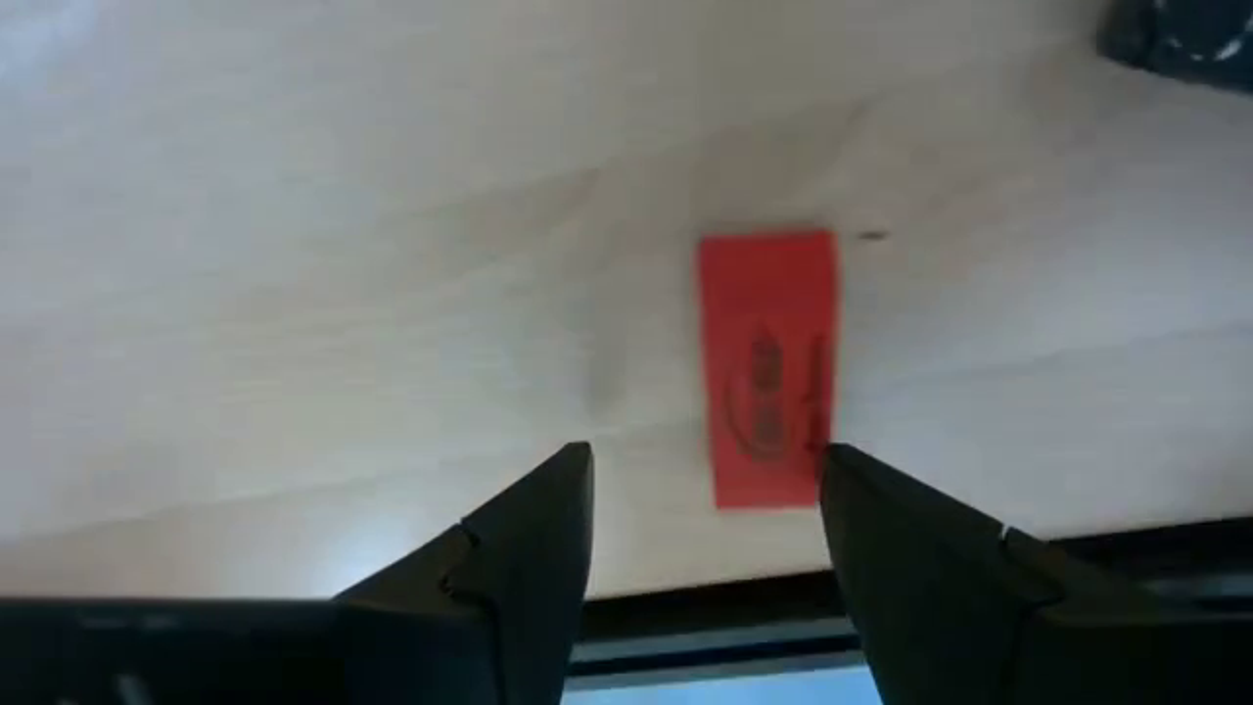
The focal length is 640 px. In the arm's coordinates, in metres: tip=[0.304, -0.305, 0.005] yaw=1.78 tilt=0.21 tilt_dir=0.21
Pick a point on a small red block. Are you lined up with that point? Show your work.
Small red block: pixel (770, 369)
Going straight down, the gripper lands at: (686, 431)
Gap right in the picture ~ 0.014 m
Gap up in the picture ~ 0.016 m
Picture right, in the arm's axes = (cos(yaw), sin(yaw)) = (cos(1.78), sin(1.78)) = (-0.208, 0.978)
Picture up, in the arm's axes = (-sin(yaw), cos(yaw)) = (-0.978, -0.208)
Move = gap right * picture right + gap up * picture up = 0.014 * (-0.208, 0.978) + 0.016 * (-0.978, -0.208) = (-0.019, 0.010) m
New position = tip + move = (0.304, -0.305) + (-0.019, 0.010) = (0.285, -0.295) m
Length of the move = sqrt((-0.019)**2 + 0.010**2) = 0.021 m
Lined up (within 0.02 m)? 0.021 >= 0.02, so no
